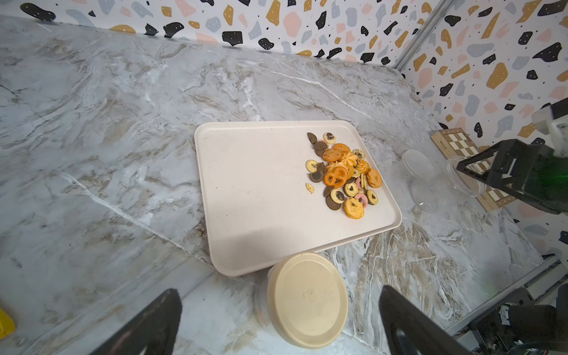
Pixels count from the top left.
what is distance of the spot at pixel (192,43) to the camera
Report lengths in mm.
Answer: 487 mm
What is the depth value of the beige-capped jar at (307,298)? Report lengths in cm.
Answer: 19.3 cm
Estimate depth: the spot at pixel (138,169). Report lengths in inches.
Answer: 12.3 in
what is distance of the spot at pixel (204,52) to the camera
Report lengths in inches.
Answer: 19.0 in
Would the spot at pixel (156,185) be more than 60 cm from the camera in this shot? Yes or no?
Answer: No
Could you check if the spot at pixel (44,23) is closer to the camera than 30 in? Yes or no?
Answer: Yes
